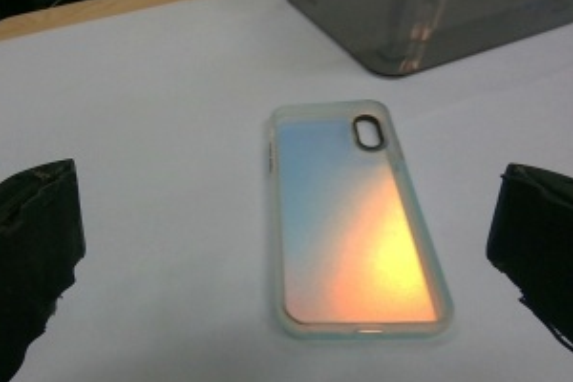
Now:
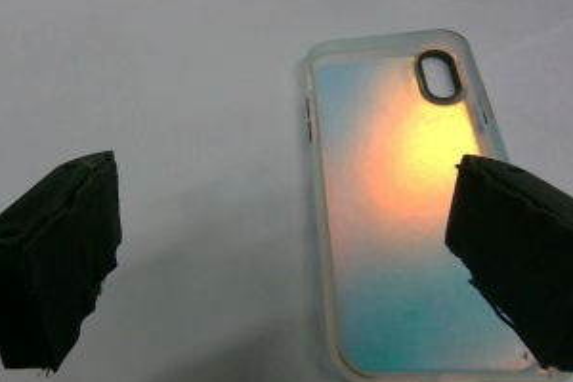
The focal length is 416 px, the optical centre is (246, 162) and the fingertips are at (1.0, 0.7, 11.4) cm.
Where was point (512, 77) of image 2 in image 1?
[421, 135]
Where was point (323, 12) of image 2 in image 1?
[285, 87]
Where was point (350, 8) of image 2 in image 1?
[305, 85]
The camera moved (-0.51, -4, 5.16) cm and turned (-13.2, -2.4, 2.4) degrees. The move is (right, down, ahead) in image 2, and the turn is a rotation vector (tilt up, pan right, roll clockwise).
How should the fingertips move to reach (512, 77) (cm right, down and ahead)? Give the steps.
Same point in image 1: (421, 135)
Lens distortion: small
Corrected for the turn = (421, 135) rotated by (13.2, 2.4, -2.4) degrees = (447, 26)
Shift in x = 447 − 512 = -65 px
Pixels from centre = 447 − 246 = 201 px
Depth = (focal length × move right − pixels from centre × move ahead) / shift = (416 × (-0.51) − 201 × 5.16) / (-65) = (-212.16 − 1037.16) / (-65) = -1249.32 / (-65) = 19.2 cm
Right of the camera = (x − centre x) × depth / focal length = (512 − 246) × 19.2 / 416 = 12.3 cm
Down from the camera = (y − centre y) × depth / focal length = (77 − 162) × 19.2 / 416 = -3.9 cm
Offset = (right, down, depth) − fingertips = (12.3, -3.9, 19.2) − (1.0, 0.7, 11.4) = (11.3, -4.6, 7.8) cm
Between the fingers? no
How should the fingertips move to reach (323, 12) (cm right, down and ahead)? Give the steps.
Same point in image 1: (285, 87)
Lens distortion: small
Corrected for the turn = (285, 87) rotated by (13.2, 2.4, -2.4) degrees = (301, -21)
Shift in y = -21 − 12 = -33 px
Pixels from centre = -21 − 162 = -183 px
Depth = (focal length × move down − pixels from centre × move ahead) / shift = (416 × (-4) − (-183) × 5.16) / (-33) = (-1664 − (-944.28)) / (-33) = -719.72 / (-33) = 21.8 cm
Right of the camera = (x − centre x) × depth / focal length = (323 − 246) × 21.8 / 416 = 4.0 cm
Down from the camera = (y − centre y) × depth / focal length = (12 − 162) × 21.8 / 416 = -7.9 cm
Offset = (right, down, depth) − fingertips = (4.0, -7.9, 21.8) − (1.0, 0.7, 11.4) = (3.0, -8.6, 10.4) cm
Between the fingers? no
